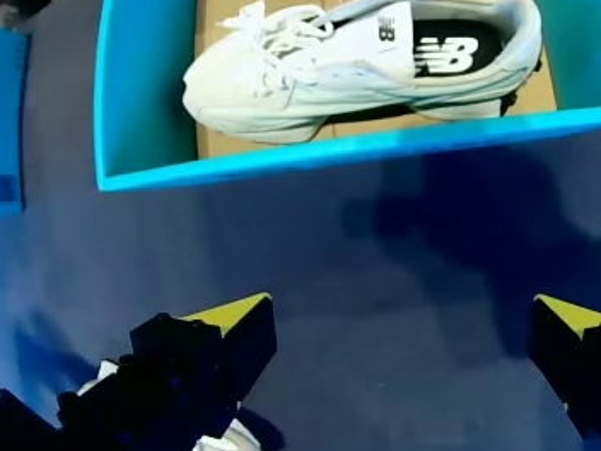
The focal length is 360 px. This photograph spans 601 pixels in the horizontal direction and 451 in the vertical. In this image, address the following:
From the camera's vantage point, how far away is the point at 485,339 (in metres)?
0.31

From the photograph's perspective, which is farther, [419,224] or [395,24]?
[419,224]

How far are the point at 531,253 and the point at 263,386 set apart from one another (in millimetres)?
320

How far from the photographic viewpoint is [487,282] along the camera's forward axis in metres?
0.30

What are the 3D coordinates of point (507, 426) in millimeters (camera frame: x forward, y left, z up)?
(317, -212, -244)

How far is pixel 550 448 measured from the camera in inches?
12.10

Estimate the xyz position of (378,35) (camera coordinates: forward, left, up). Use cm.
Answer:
(19.6, -4.3, 11.7)

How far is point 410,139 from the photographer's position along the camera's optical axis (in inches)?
6.66

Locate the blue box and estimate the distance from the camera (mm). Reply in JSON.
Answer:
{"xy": [347, 152], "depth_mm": 189}

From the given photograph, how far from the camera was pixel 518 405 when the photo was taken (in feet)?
1.02

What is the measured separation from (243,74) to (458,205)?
0.21 m

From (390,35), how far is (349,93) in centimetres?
4.5

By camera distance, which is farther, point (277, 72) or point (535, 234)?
point (535, 234)

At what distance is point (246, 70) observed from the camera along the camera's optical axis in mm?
250

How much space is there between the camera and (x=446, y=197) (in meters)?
0.30

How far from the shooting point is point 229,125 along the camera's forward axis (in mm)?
282

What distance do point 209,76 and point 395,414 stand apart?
1.237 ft

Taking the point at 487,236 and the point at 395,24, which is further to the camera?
the point at 487,236
